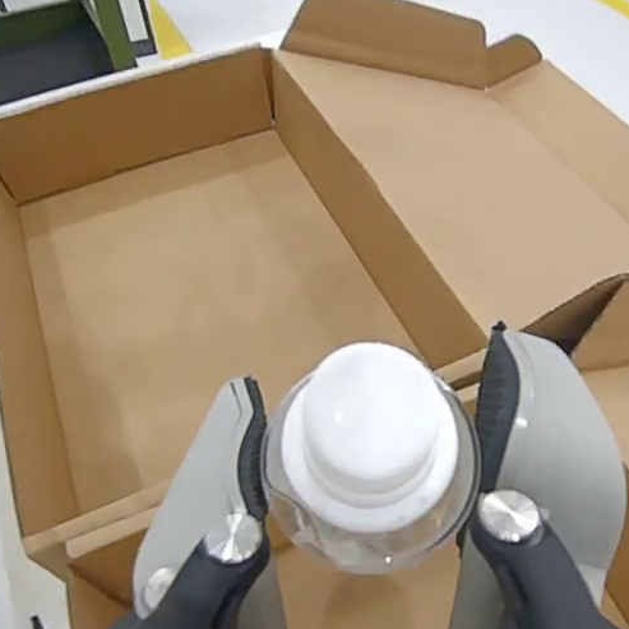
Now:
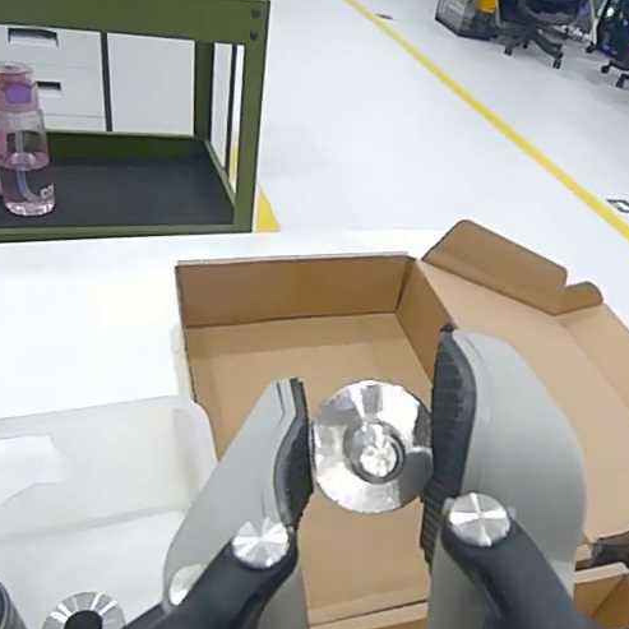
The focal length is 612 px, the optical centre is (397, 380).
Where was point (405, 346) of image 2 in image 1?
[287, 165]
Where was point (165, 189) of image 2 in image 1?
[50, 68]
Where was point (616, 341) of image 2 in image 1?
[564, 103]
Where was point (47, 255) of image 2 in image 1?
out of view
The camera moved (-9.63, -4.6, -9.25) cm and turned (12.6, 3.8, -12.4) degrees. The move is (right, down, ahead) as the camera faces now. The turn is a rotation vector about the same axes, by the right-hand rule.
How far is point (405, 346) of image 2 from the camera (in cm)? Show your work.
Same point in image 1: (287, 165)
Lens distortion: small
Without the rotation = (287, 165) rotated by (-12.6, -3.8, 12.4) degrees = (285, 283)
Shift in x = 285 - 405 = -120 px
Pixels from centre = 285 - 397 = -112 px
Depth = (focal length × move right - pixels from centre × move ahead) / shift = (612 × (-9.63) - (-112) × (-9.25)) / (-120) = (-5893.56 - 1036) / (-120) = -6929.56 / (-120) = 57.7 cm
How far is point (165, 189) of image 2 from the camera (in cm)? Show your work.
Same point in image 1: (50, 68)
Lens distortion: too large to triangulate
Depth by eye ≈ 106.6 cm
